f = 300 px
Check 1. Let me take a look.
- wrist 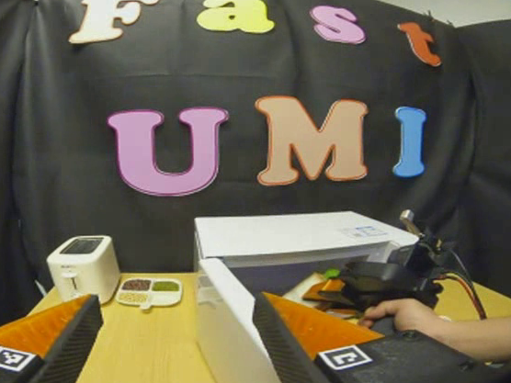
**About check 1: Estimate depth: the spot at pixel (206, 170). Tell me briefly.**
Its depth is about 0.745 m.

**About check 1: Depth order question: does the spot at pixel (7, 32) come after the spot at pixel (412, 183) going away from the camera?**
no

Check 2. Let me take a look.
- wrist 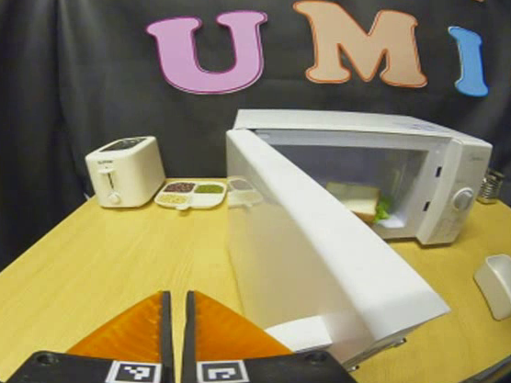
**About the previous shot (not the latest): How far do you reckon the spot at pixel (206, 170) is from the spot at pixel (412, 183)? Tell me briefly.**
About 0.681 m apart.

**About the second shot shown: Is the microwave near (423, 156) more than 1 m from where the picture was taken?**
no

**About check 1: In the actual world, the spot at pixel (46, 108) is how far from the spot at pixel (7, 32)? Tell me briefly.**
They're about 0.317 m apart.

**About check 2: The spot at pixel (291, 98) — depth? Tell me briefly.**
Maybe 0.714 m.

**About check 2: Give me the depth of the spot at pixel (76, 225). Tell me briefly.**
Somewhere near 0.531 m.

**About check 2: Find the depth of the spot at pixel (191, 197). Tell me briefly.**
Depth: 0.658 m.

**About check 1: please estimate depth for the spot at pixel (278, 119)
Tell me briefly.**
Its depth is about 0.753 m.

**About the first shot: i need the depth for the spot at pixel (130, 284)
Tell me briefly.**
0.700 m or so.

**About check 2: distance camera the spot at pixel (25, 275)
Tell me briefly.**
The depth is 0.354 m.

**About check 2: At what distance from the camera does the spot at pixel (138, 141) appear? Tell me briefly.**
0.691 m from the camera.

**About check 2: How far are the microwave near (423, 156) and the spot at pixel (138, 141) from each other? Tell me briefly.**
It comes to 0.638 m.

